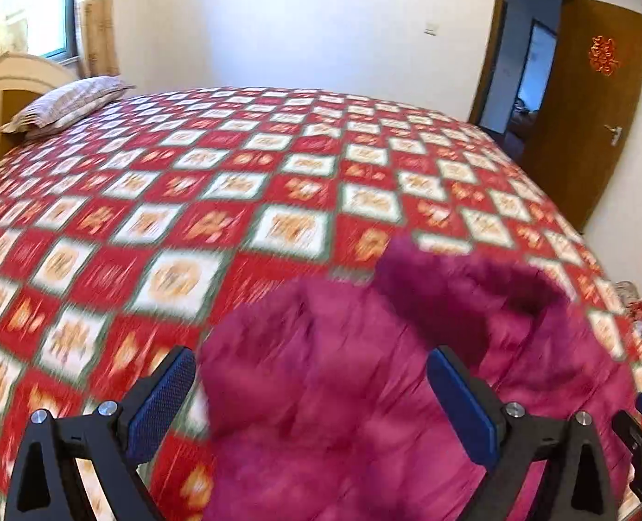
At what distance from the camera does pixel (145, 75) appear (centimetres)? Roughly is fine.

140 cm.

At what distance from the camera does pixel (386, 396) appear (centimetres)? Roughly is fine.

17 cm.

At what distance from the camera does pixel (85, 253) appear (centimetres)? Roughly is fine.

26 cm.

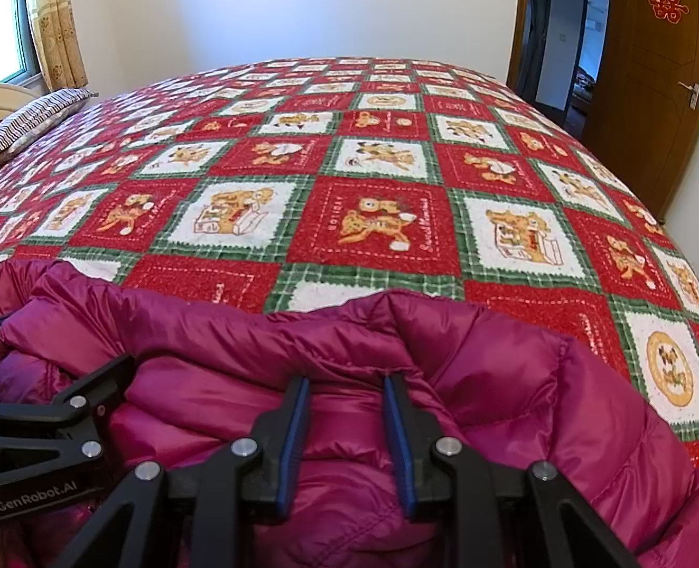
At what distance from the camera does pixel (278, 113) appear (centimetres)? Roughly is fine.

37 cm.

At what distance from the camera does pixel (571, 513) appear (centimetres)? Roughly is fine.

5 cm.

At what distance from the camera does pixel (370, 529) appear (centimetres)? Roughly is fine.

7 cm.

